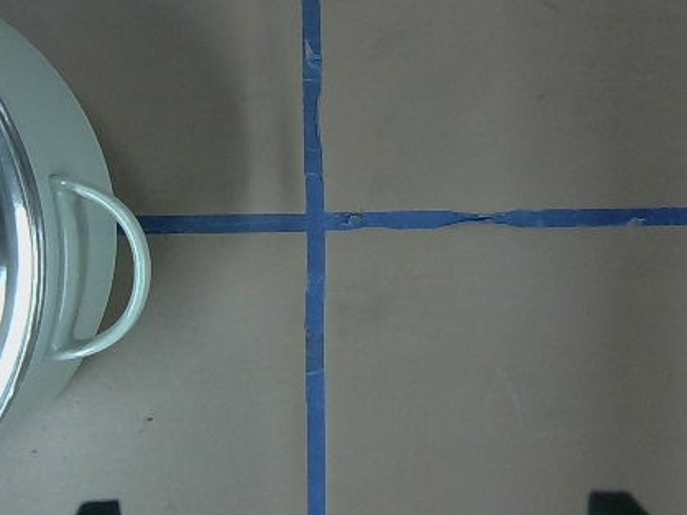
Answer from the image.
Do you see a pot anywhere? Answer in JSON.
=> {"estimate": true}
